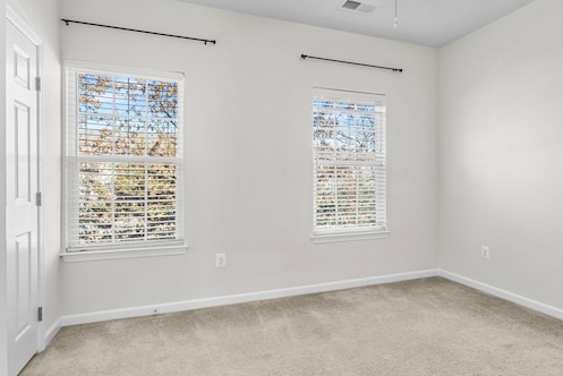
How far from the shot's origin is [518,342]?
2.49 metres

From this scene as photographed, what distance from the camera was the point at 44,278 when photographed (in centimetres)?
270

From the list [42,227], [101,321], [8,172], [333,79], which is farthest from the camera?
[333,79]

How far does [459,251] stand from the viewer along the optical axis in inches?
157

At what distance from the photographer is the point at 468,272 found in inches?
152

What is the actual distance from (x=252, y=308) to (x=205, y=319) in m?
0.45

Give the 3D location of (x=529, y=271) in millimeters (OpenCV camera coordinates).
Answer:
(2353, 788, 3159)

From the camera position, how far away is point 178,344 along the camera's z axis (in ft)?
8.74

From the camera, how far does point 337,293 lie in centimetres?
370

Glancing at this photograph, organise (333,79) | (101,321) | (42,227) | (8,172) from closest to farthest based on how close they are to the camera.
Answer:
(8,172) → (42,227) → (101,321) → (333,79)

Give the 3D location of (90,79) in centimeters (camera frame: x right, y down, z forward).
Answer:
(-162, -93, 310)

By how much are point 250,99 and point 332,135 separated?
3.24 feet

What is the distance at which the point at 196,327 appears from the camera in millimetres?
2953

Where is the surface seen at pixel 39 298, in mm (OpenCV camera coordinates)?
(-1715, 784, 2644)

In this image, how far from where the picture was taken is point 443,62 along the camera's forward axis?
4.15m

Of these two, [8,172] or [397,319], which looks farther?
[397,319]

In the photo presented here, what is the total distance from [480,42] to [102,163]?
397 cm

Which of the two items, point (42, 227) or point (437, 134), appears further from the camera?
point (437, 134)

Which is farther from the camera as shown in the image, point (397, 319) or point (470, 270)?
point (470, 270)

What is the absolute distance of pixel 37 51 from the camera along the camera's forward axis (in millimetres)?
2598

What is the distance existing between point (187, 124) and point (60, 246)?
1453 mm

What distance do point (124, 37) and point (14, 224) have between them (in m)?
1.77

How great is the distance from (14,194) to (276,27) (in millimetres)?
2647
